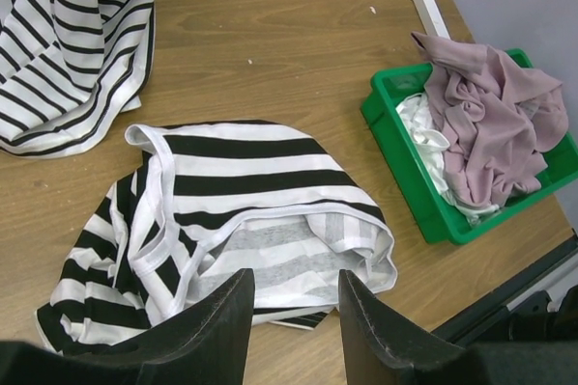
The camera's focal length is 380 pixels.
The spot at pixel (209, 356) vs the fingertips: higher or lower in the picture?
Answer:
Lower
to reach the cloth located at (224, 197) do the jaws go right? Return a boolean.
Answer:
False
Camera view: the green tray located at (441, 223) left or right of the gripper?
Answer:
right
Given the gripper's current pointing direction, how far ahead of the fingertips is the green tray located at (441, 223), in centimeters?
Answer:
22.6
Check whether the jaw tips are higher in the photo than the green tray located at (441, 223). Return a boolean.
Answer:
False
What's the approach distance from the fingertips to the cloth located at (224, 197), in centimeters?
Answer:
17.9
